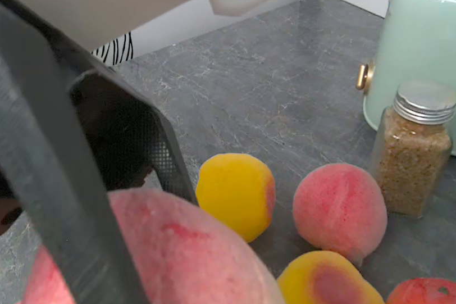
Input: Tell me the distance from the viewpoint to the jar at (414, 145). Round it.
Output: 12 in
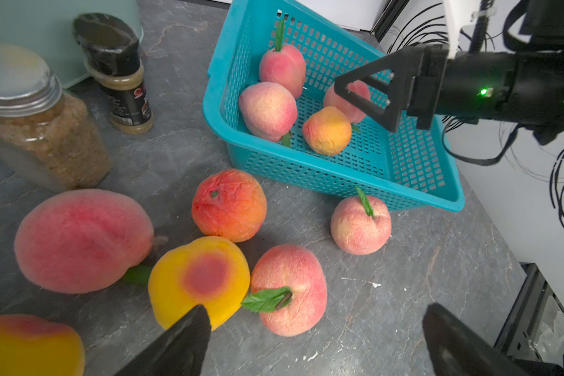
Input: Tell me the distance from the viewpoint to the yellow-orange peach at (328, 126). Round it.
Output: 12 in
